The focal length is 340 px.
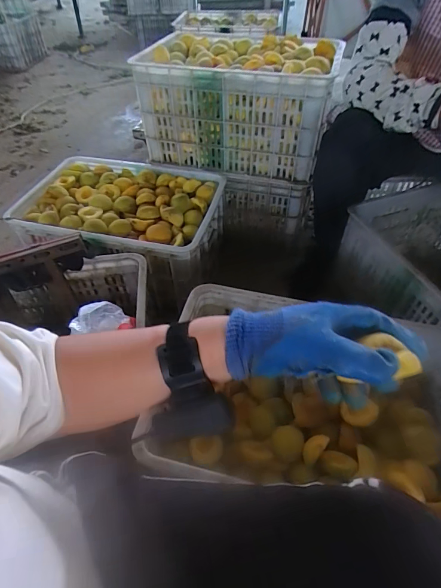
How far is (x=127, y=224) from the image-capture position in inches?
33.87

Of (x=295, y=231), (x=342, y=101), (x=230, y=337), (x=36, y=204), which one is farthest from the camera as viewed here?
(x=295, y=231)

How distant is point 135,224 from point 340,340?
2.313 feet

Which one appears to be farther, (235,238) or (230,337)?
(235,238)

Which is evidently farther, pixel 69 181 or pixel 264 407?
pixel 69 181

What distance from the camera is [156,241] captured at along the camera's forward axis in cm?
81.5

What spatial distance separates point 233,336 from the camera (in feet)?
0.945

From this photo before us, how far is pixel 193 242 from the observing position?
80.4cm

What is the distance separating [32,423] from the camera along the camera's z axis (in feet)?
0.851

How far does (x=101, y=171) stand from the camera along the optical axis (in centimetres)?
103.4

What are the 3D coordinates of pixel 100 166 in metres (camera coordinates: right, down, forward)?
(-0.366, -0.388, 1.032)

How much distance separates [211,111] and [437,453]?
3.020 feet

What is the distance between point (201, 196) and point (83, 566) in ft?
2.734

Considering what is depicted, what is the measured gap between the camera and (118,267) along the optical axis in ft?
2.562

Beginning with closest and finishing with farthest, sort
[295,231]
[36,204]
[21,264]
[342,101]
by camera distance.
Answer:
[21,264], [342,101], [36,204], [295,231]

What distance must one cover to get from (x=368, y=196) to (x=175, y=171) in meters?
0.566

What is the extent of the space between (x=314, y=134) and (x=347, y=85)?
0.131 metres

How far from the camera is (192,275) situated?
0.866m

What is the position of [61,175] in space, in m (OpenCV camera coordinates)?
(-0.473, -0.352, 1.012)

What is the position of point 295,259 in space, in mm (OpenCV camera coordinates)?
(255, -119, 1153)

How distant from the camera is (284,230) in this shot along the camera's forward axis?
3.663 feet

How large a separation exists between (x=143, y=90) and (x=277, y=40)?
45.7cm

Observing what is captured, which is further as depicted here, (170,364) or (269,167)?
(269,167)
